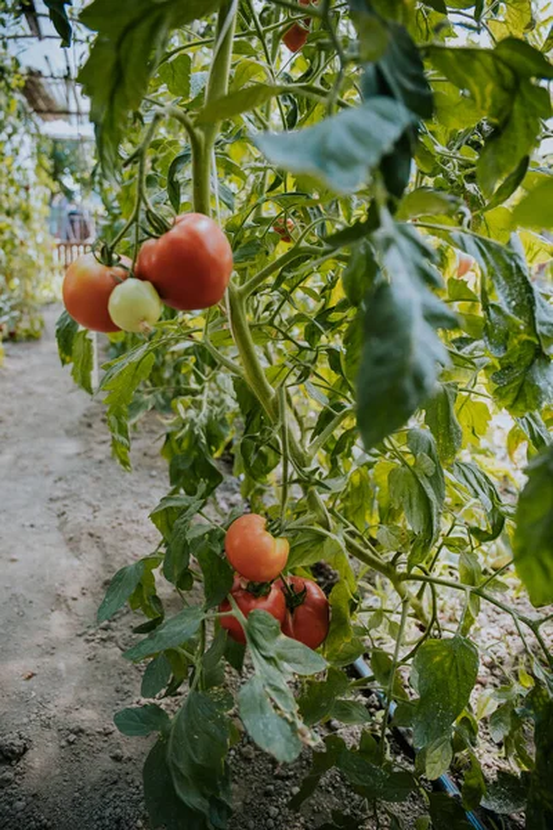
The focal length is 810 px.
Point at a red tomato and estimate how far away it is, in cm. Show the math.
Position in the image: (188, 263)
Edges: (165, 302), (212, 219)
Span in the image = sqrt((212 - 165)^2 + (302 - 219)^2) = 95 px
True span: about 7.4 cm
Distance = focal length * true span / span in the image = 810 * 7.4 / 95 = 63.1 cm
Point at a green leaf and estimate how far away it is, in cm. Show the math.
Position in the image: (401, 336)
Edges: (379, 441), (412, 228)
Span in the image = sqrt((412 - 379)^2 + (441 - 228)^2) = 216 px
True span: about 12.2 cm
Distance = focal length * true span / span in the image = 810 * 12.2 / 216 = 45.8 cm
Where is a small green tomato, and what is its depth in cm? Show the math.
Position in the image: (134, 306)
Edges: (120, 282), (150, 328)
Span in the image = sqrt((150 - 120)^2 + (328 - 282)^2) = 55 px
True span: about 4.1 cm
Distance = focal length * true span / span in the image = 810 * 4.1 / 55 = 60.4 cm
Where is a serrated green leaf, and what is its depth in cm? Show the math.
Position in the image: (340, 144)
Edges: (271, 162), (411, 122)
Span in the image = sqrt((411 - 271)^2 + (162 - 122)^2) = 146 px
True span: about 8.1 cm
Distance = focal length * true span / span in the image = 810 * 8.1 / 146 = 44.9 cm
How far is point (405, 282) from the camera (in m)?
0.478
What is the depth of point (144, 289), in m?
0.618
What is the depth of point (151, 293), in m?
0.622
